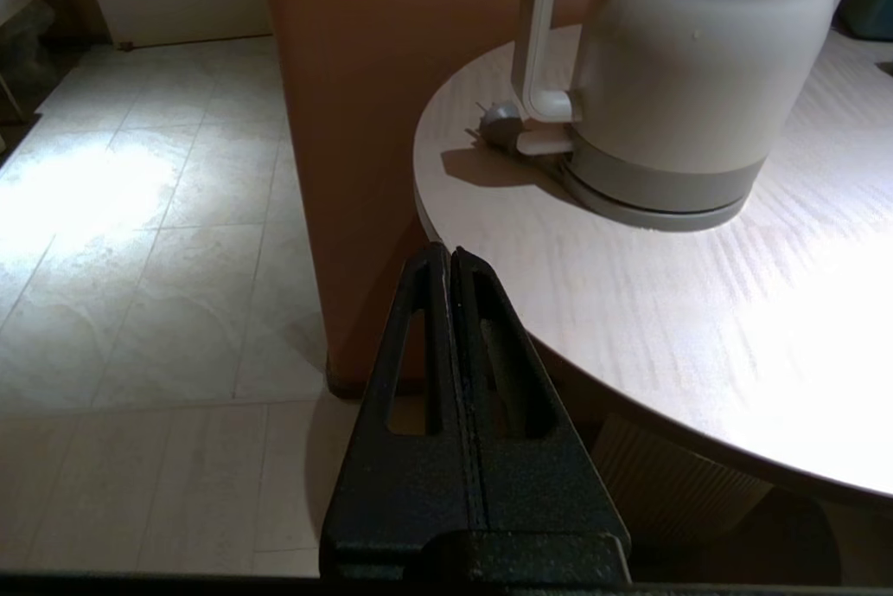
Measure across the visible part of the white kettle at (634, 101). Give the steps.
Actual size ≈ 16.9 cm
Endpoints: (520, 101), (794, 101)
Size in the image = 794 - 520 = 274 px
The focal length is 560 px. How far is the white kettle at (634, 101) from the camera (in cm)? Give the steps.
Depth = focal length · actual size / size in the image = 560 · 16.9 / 274 = 34.5 cm
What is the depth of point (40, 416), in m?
1.25
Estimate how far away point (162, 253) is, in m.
1.62
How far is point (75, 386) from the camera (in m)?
1.30
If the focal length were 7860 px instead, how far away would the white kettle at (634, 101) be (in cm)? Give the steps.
Depth = focal length · actual size / size in the image = 7860 · 16.9 / 274 = 484.8 cm
